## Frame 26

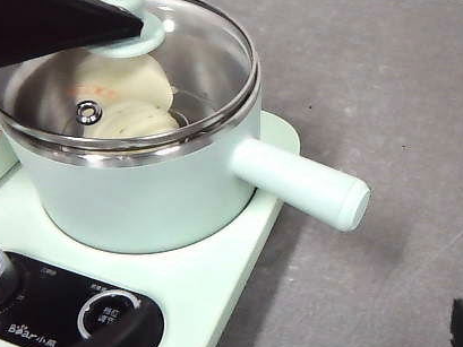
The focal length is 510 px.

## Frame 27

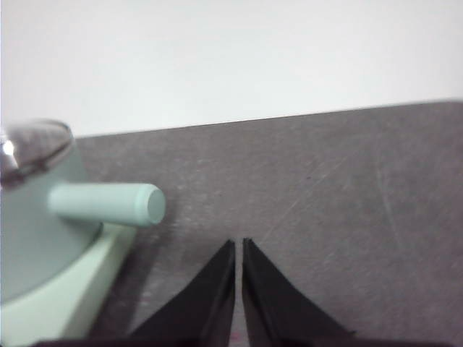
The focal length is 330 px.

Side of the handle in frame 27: left.
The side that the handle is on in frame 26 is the right.
